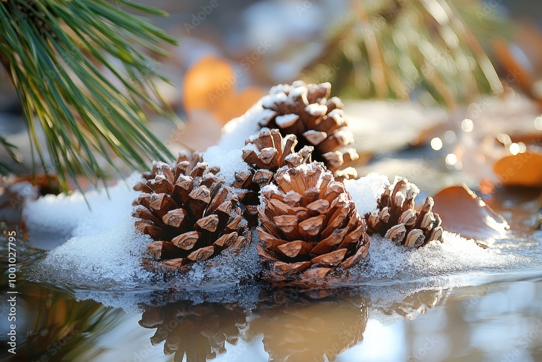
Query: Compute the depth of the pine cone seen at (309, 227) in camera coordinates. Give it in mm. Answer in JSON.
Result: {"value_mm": 335}
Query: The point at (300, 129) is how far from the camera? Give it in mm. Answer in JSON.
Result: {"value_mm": 404}
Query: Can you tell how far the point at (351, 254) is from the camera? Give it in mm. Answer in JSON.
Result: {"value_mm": 345}
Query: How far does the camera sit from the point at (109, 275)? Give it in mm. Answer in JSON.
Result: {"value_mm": 350}
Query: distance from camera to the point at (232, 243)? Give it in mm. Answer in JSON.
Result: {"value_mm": 351}
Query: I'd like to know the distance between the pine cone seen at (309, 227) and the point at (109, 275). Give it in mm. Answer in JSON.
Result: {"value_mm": 106}
